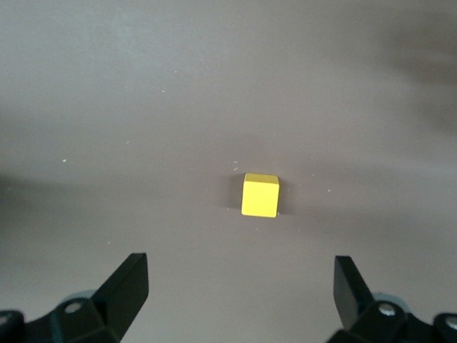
Please work out how wide the block at x=260, y=187 is. Give it in cm. A rough figure will do.
5 centimetres.

Report the depth value at the block at x=260, y=187. Give it in cm. A rough figure will do.
45 centimetres.

